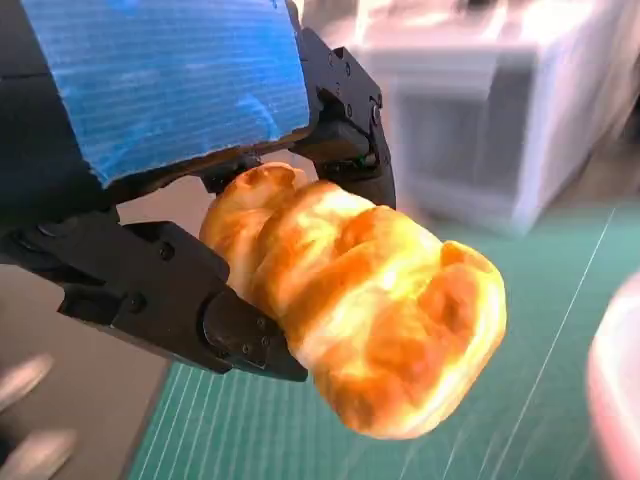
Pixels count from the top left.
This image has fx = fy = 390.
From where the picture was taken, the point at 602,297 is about 300 millimetres away.
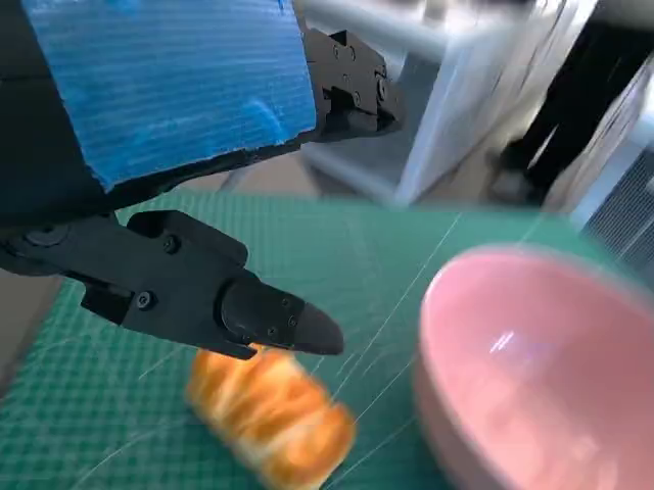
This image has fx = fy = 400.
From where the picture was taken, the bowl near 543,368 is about 313 millimetres away.
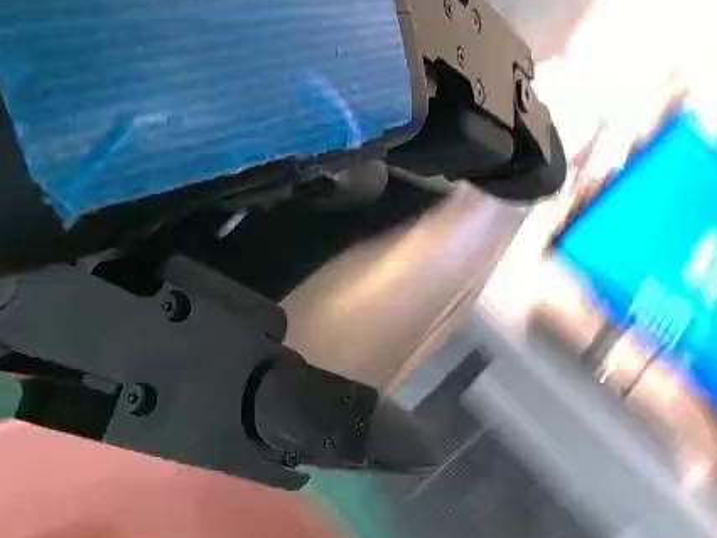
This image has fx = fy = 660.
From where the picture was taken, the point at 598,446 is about 1003 millimetres away.
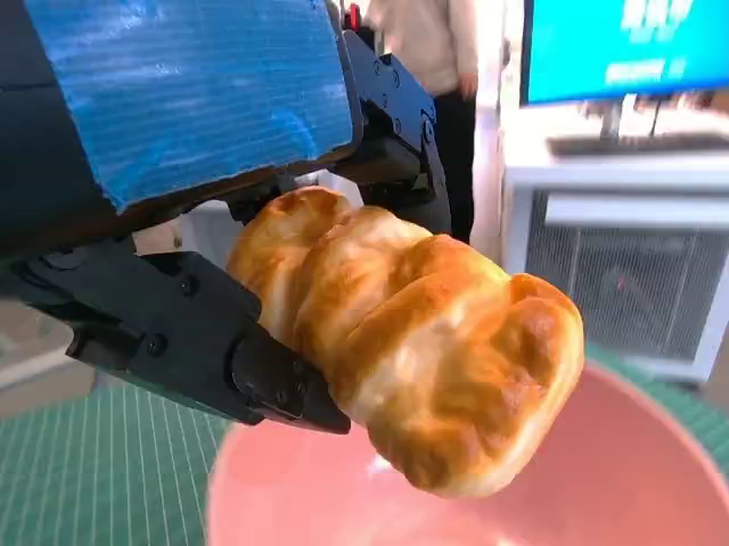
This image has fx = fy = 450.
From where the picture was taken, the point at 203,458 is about 307 millimetres away.
